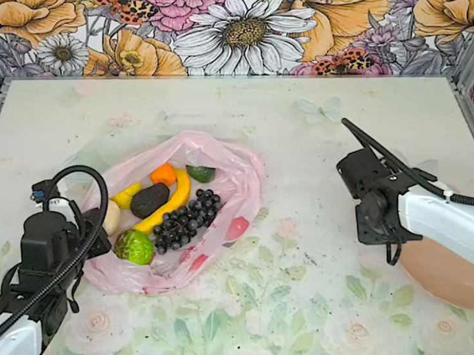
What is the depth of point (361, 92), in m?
1.237
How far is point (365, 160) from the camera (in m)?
0.755
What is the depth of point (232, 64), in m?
1.259
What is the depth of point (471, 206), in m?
0.568
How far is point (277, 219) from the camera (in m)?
0.991
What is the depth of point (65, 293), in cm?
66.6
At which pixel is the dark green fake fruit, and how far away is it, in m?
(204, 174), 1.011 m
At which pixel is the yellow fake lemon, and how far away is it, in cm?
(123, 199), 96.4 cm
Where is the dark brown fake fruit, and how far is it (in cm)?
(147, 200), 96.5 cm
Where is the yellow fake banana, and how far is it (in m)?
(184, 183), 1.012 m
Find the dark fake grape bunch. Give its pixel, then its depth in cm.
(176, 229), 93.0 cm
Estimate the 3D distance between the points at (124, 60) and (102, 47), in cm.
6.2
